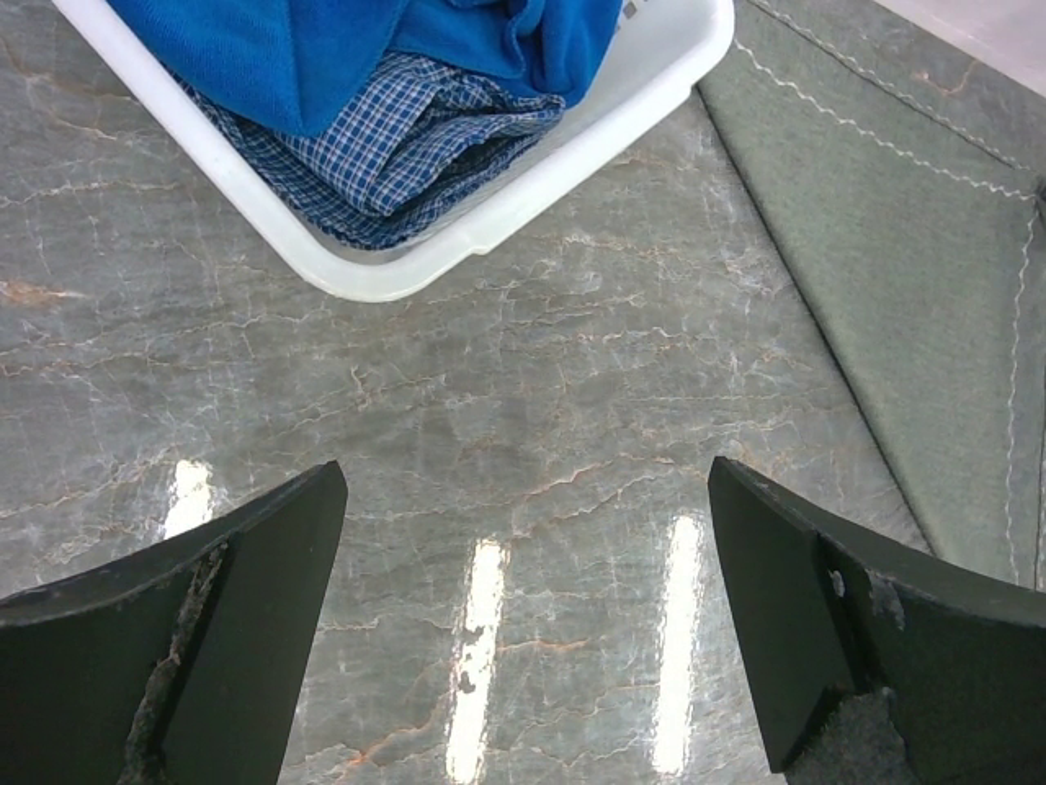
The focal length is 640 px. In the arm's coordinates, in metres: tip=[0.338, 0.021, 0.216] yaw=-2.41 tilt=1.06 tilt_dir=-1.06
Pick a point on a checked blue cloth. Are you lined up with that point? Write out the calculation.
Checked blue cloth: at (430, 131)
Going straight down, the gripper lands at: (387, 481)
Offset right in the picture ≈ 0.004 m
Offset up in the picture ≈ 0.157 m
Picture right, in the arm's axes = (cos(yaw), sin(yaw)) = (cos(-2.41), sin(-2.41)) = (-0.744, -0.668)
Picture up, in the arm's axes = (-sin(yaw), cos(yaw)) = (0.668, -0.744)
Move = offset right · picture right + offset up · picture up = 0.004 · (-0.744, -0.668) + 0.157 · (0.668, -0.744) = (0.102, -0.119) m
New position = tip + move = (0.338, 0.021) + (0.102, -0.119) = (0.440, -0.098) m
Length of the move = √(0.102² + (-0.119)²) = 0.157 m
Lined up (within 0.02 m)? 0.157 ≥ 0.02, so no
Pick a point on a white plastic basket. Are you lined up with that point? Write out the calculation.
White plastic basket: at (670, 41)
Going straight down, the gripper lands at: (387, 481)
Offset right in the picture ≈ 0.127 m
Offset up in the picture ≈ 0.226 m
Picture right, in the arm's axes = (cos(yaw), sin(yaw)) = (cos(-2.41), sin(-2.41)) = (-0.744, -0.668)
Picture up, in the arm's axes = (-sin(yaw), cos(yaw)) = (0.668, -0.744)
Move = offset right · picture right + offset up · picture up = 0.127 · (-0.744, -0.668) + 0.226 · (0.668, -0.744) = (0.056, -0.253) m
New position = tip + move = (0.338, 0.021) + (0.056, -0.253) = (0.394, -0.232) m
Length of the move = √(0.056² + (-0.253)²) = 0.259 m
Lined up (within 0.02 m)? 0.259 ≥ 0.02, so no
